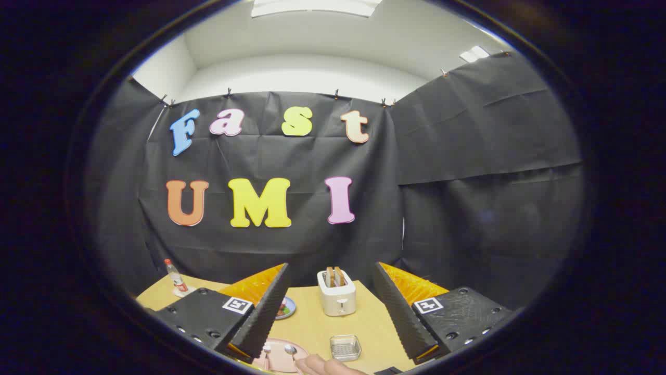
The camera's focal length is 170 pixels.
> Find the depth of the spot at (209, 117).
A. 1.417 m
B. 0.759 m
B
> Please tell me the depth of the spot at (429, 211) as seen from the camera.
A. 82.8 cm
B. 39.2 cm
A
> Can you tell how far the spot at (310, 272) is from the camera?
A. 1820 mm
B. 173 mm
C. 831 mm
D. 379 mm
C
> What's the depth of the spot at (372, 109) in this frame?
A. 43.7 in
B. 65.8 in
A
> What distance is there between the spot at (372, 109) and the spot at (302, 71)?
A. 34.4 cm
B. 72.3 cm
B
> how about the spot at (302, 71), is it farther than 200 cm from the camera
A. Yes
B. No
B
